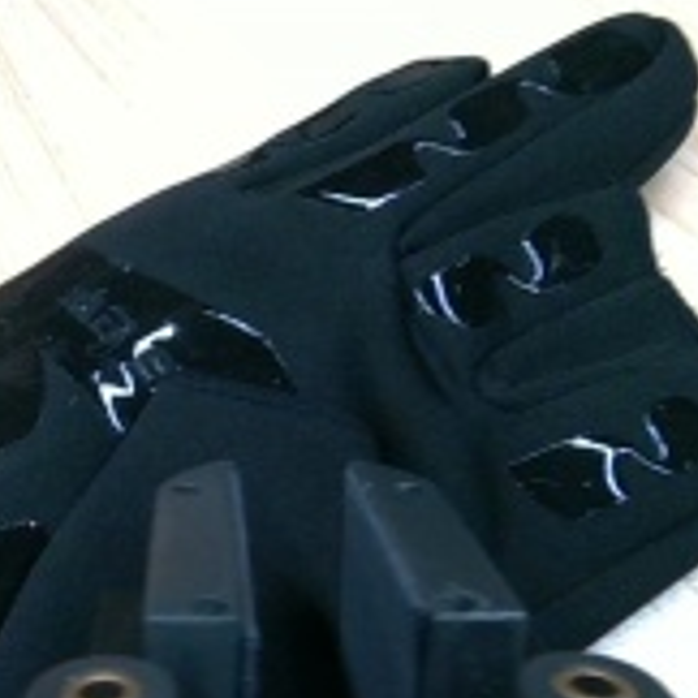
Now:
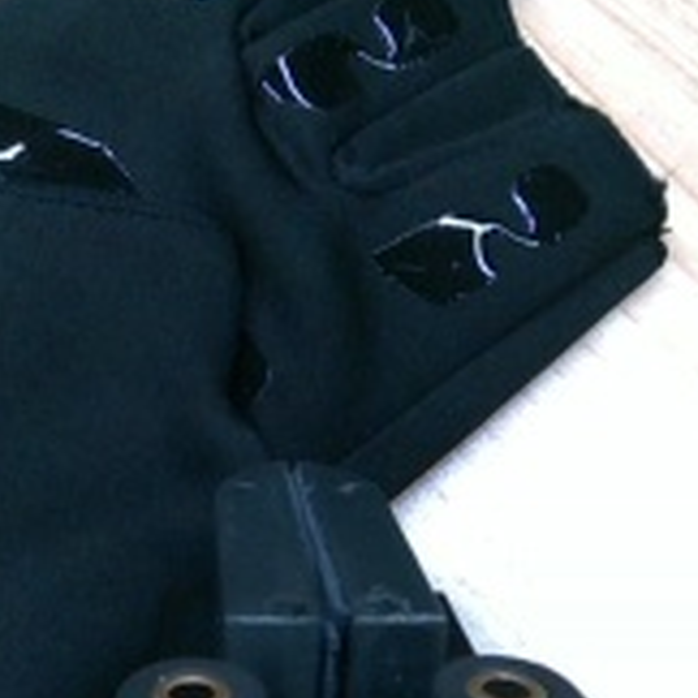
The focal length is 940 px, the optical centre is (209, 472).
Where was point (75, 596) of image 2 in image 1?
out of view
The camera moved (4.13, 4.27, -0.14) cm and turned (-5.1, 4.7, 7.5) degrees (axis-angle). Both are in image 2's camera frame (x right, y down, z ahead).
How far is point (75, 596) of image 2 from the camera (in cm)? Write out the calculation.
Same point in image 1: out of view, so can't triangulate
Depth ~ 10.3 cm
